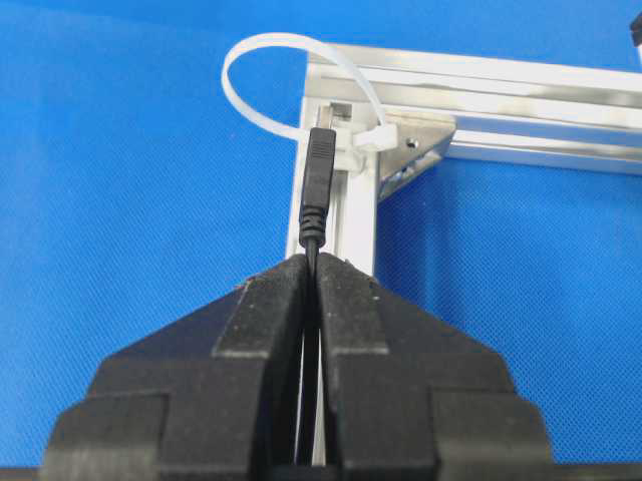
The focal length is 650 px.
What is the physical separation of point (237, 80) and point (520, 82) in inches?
4.56

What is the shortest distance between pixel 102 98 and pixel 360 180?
0.393ft

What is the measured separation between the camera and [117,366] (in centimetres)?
7.8

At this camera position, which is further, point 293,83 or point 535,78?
point 293,83

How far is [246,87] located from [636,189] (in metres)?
0.166

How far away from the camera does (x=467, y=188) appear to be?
0.855 feet

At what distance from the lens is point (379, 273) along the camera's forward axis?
24.1 centimetres

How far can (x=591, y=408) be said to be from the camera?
22.3 centimetres

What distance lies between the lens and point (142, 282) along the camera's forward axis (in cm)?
23.5

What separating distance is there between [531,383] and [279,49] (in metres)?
0.174

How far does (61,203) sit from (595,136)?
0.204 metres

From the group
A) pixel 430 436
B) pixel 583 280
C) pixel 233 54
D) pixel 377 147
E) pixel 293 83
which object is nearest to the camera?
pixel 430 436

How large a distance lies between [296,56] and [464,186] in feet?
0.309

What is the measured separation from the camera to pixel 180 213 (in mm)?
248

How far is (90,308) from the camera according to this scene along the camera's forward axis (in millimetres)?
229

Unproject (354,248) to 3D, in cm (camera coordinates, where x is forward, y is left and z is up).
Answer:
(21.5, -1.2, 0.1)

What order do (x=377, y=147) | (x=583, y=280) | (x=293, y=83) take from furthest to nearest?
(x=293, y=83), (x=583, y=280), (x=377, y=147)

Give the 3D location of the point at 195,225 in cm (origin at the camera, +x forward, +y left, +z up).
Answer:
(24.6, 4.6, 0.9)

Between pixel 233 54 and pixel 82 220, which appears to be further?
pixel 82 220

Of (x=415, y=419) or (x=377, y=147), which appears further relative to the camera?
(x=377, y=147)

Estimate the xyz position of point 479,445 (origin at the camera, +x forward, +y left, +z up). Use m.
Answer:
(0.068, -0.017, -0.020)

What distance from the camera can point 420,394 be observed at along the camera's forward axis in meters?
0.075

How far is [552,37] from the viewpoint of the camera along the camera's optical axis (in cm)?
30.1
